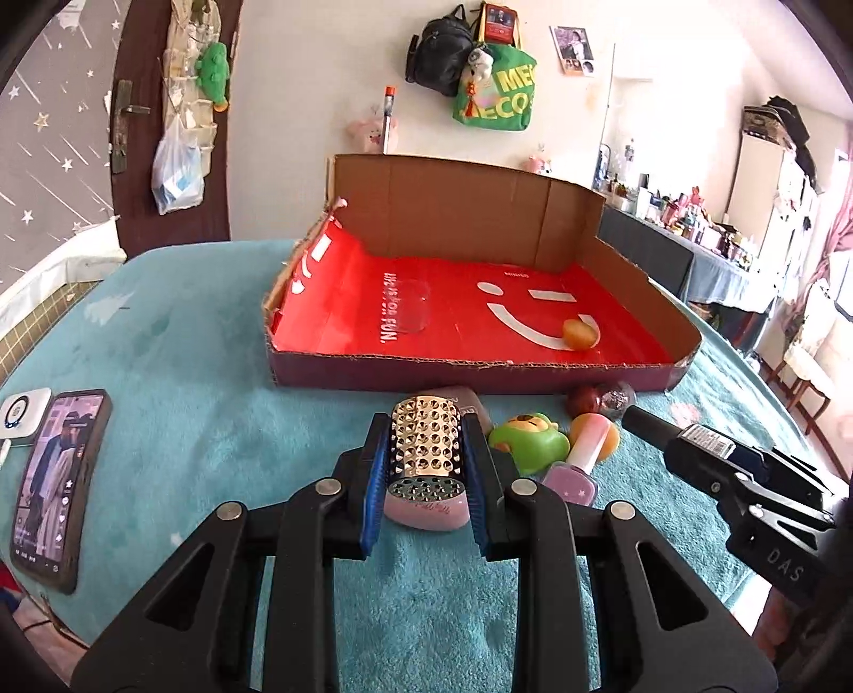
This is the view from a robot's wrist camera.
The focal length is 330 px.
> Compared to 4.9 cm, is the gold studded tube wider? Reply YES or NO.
NO
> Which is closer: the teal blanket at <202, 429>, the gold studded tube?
the gold studded tube
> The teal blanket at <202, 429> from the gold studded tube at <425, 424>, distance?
16.4 cm
